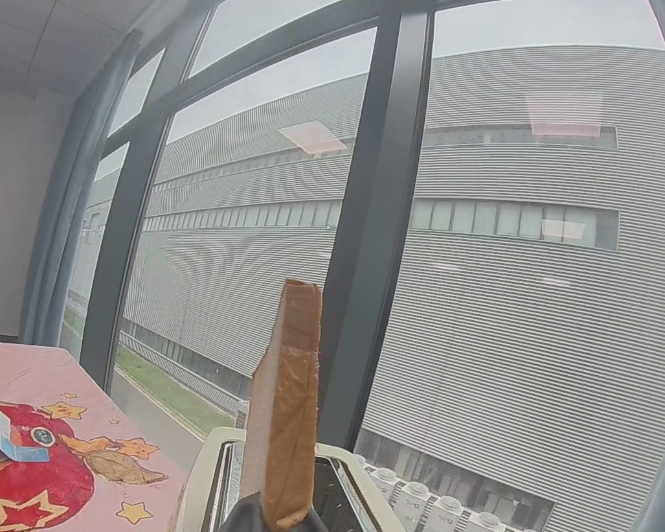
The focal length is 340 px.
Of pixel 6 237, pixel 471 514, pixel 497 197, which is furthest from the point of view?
pixel 6 237

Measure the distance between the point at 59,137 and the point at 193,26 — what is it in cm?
235.1

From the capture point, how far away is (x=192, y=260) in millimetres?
1150

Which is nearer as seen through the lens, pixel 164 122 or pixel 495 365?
pixel 495 365

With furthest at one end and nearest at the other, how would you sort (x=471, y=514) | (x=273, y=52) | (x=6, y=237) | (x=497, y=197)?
1. (x=6, y=237)
2. (x=273, y=52)
3. (x=497, y=197)
4. (x=471, y=514)

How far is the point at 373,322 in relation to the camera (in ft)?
2.218

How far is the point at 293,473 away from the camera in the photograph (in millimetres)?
71

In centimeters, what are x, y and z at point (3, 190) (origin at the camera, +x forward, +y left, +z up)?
(249.0, 331.1, 96.8)

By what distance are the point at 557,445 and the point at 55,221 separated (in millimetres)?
2704

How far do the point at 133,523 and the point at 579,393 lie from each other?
64.3 centimetres

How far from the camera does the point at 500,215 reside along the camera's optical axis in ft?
1.977

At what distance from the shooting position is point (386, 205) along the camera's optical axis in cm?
70.0

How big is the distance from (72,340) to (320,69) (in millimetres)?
2163

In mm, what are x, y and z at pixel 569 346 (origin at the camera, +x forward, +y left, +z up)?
(480, -384, -113)

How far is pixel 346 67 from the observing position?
933 mm

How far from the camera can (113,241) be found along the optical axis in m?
1.553

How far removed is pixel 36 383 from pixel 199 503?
675mm

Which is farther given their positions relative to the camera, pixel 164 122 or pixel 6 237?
pixel 6 237

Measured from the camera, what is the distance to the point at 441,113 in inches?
28.60

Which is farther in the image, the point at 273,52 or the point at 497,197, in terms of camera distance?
the point at 273,52

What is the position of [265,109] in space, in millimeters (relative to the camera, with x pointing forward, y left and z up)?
(1112, 213, 544)

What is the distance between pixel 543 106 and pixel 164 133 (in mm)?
1731

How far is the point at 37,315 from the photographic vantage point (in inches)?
68.41
